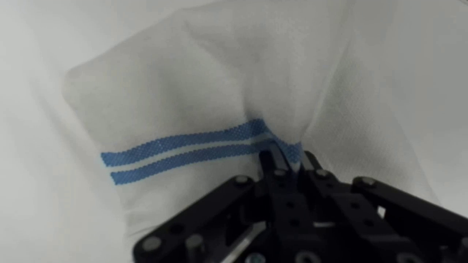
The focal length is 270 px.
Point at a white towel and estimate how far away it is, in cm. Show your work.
Pixel: (247, 74)
Endpoints: (96, 142), (385, 91)
Span in pixels = sqrt((385 - 96)**2 + (142 - 91)**2) = 293 px
Physical span ~ 18.2 cm
Distance from the camera = focal length * physical span / span in pixels = 270 * 18.2 / 293 = 16.8 cm
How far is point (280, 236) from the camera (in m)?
0.083
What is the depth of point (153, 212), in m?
0.183
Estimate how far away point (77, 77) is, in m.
0.164
